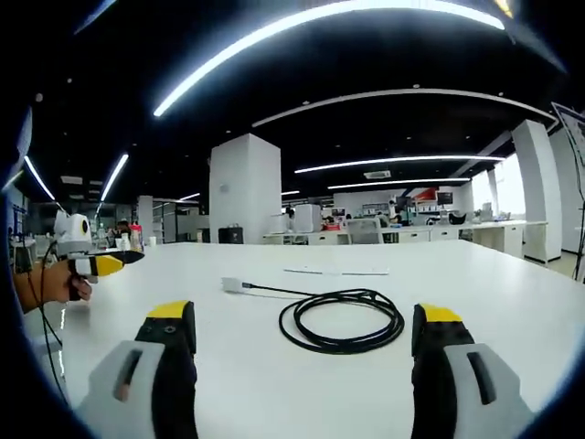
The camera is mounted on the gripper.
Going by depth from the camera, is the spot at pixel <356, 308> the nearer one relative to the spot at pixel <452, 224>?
Yes
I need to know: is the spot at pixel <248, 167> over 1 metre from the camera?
Yes
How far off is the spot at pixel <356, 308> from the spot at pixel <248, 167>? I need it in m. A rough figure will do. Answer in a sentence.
The distance from the spot at pixel <248, 167> to the spot at pixel <356, 308> is 3.2 metres.
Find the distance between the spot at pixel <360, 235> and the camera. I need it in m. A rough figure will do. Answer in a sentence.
The spot at pixel <360, 235> has a depth from the camera of 2.1 metres.
